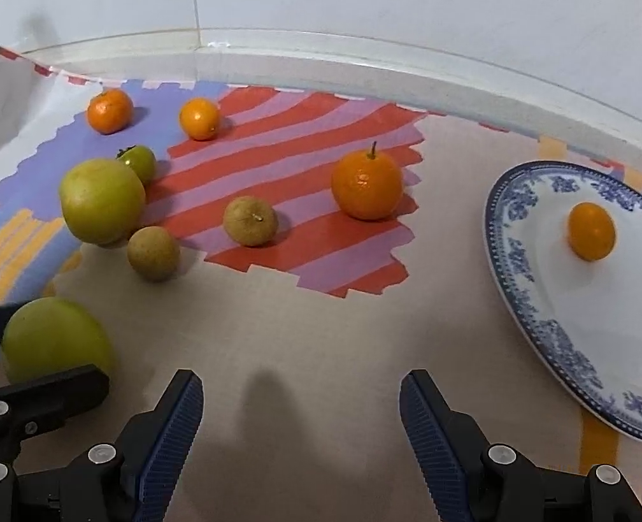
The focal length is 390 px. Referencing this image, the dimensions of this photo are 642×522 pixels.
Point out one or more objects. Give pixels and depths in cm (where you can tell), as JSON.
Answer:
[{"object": "small green tomato", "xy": [140, 162]}, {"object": "blue-rimmed plate", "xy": [551, 342], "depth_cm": 15.7}]

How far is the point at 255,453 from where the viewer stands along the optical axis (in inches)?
5.28

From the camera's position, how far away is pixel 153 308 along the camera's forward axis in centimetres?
17.6

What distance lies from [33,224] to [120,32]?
0.773ft

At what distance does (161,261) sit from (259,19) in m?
0.24

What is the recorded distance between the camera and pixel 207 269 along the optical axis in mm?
193

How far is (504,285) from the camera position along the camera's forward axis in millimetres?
176

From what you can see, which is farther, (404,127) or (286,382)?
(404,127)

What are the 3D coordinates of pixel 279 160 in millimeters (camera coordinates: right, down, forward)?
(-27, -68, 257)

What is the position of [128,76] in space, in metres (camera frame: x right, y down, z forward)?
(-0.196, -0.192, 0.338)

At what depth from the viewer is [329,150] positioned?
26.7 centimetres

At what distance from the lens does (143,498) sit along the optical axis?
0.208 ft

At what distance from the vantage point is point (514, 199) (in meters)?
0.23

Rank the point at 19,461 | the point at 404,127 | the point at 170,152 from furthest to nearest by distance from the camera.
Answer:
the point at 404,127, the point at 170,152, the point at 19,461

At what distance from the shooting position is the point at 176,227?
0.21 meters

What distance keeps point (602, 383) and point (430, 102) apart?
23.8 centimetres

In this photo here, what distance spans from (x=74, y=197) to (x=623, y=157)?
40.1cm
